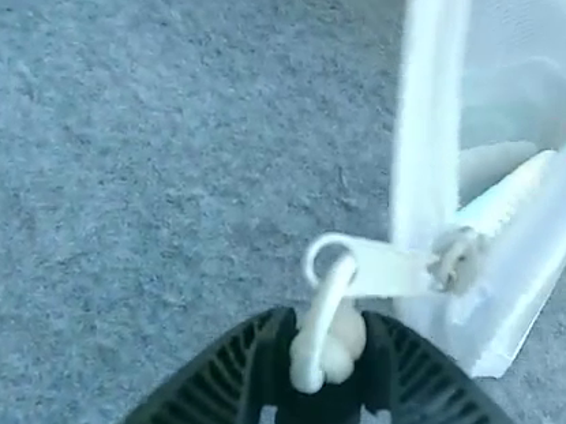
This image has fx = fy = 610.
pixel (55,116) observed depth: 12.0 in.
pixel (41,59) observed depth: 12.7 in.
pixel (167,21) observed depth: 14.2 in.
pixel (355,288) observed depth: 4.7 in.
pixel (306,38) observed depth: 14.9 in.
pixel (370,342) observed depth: 4.6 in.
